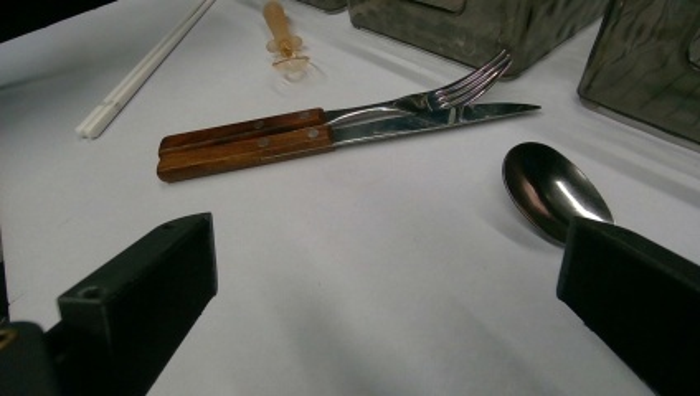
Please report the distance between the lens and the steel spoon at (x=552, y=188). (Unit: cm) 13.4
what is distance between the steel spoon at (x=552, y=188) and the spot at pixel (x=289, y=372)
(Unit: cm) 11.6
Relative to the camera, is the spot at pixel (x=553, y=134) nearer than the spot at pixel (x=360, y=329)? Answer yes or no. No.
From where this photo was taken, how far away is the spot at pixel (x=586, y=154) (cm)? 16.2
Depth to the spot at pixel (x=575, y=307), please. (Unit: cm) 7.9
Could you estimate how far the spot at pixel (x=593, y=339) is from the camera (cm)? 11.2
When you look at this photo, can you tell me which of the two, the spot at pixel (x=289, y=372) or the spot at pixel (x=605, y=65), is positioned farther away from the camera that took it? spot at pixel (x=605, y=65)
